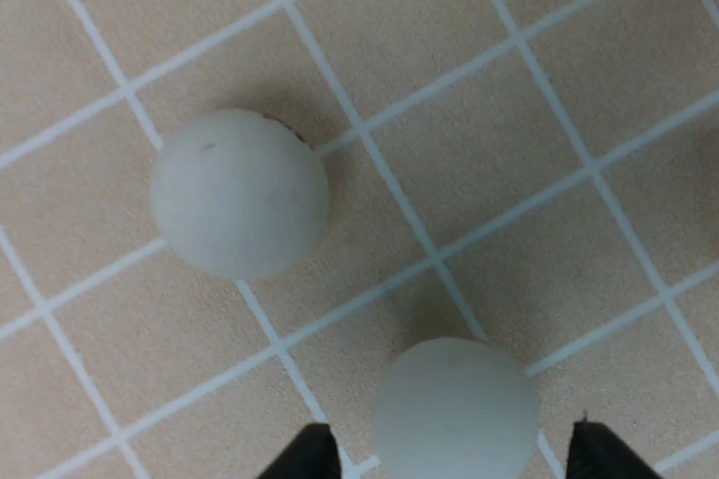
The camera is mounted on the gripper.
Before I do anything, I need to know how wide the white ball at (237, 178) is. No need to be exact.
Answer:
38 mm
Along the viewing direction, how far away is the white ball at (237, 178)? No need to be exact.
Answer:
155 mm
